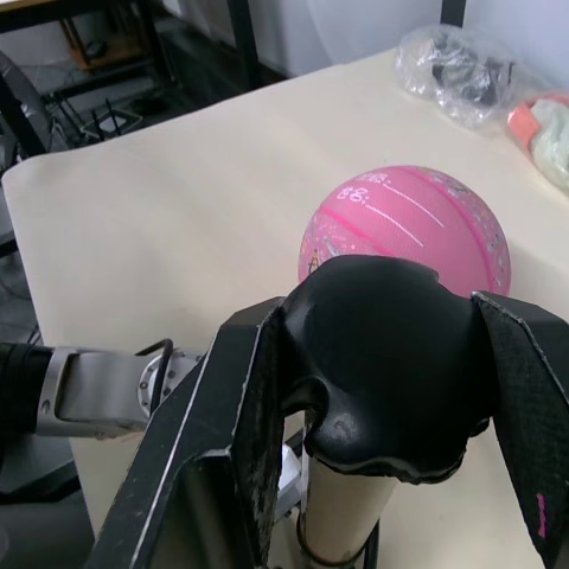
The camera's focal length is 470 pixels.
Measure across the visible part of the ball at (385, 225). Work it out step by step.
Actual size ≈ 15.7 cm
Endpoints: (312, 219), (504, 237)
Apparent size = √((504 − 312)² + (237 − 219)²) = 193 px
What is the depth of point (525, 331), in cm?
7.2
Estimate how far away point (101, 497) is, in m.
0.358
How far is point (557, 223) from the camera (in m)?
0.559
